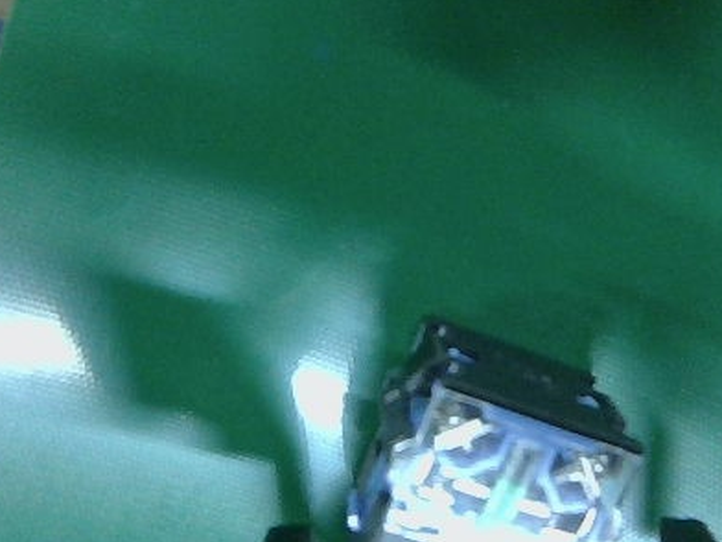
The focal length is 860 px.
I'd like the distance from the camera to point x=131, y=515.
=> Roughly 15 centimetres from the viewpoint.
Looking at this photo, what's the depth of point x=369, y=102?
=> That's 13 centimetres.
Depth reading at point x=505, y=338?
=> Looks like 14 centimetres.
6.1 centimetres — is point x=96, y=327 closer than that to the camera?
=> nope
Where along the depth axis is point x=48, y=238, counting from the camera?
=> About 14 centimetres from the camera.
Say the depth of point x=10, y=48.
=> The camera is 13 centimetres from point x=10, y=48.
What is the depth value of point x=476, y=465?
=> Point x=476, y=465 sits about 12 centimetres away.
